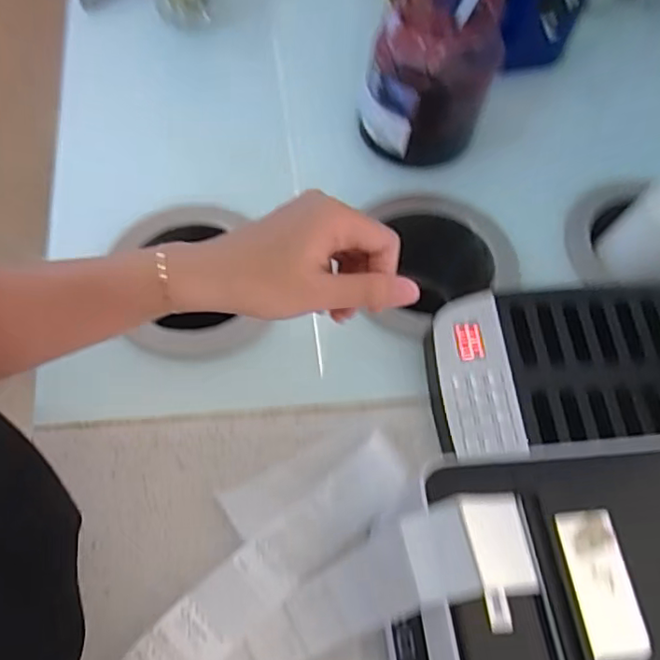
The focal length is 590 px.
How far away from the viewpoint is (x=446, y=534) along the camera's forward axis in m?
0.281

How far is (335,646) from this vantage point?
35.5 centimetres

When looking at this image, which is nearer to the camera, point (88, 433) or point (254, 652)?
point (254, 652)

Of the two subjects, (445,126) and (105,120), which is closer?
(445,126)

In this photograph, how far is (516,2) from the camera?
59.5cm

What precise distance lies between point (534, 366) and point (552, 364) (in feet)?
0.041

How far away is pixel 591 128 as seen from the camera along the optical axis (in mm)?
706

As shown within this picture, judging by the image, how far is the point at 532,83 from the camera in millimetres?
726

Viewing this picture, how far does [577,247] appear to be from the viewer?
56.6 cm

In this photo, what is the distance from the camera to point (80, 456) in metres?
0.399

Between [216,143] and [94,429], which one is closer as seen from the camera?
[94,429]

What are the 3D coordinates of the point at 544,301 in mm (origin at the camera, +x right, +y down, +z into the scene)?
(157, -19, 467)

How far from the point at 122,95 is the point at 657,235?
0.642 metres

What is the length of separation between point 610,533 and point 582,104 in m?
0.551

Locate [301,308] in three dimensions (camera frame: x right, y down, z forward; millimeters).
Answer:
(-17, -10, 318)

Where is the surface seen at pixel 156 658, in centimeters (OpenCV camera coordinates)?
(-9.8, 18.6, 30.6)

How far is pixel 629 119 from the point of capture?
0.691m

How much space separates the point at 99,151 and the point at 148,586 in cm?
68.2

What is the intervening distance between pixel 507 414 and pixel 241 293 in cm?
22.2

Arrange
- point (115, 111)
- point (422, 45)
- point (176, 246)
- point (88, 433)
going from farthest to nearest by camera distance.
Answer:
point (115, 111) > point (422, 45) > point (88, 433) > point (176, 246)

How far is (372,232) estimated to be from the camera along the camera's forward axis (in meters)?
0.316

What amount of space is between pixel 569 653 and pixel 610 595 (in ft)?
0.109

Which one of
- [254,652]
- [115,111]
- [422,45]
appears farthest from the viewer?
[115,111]
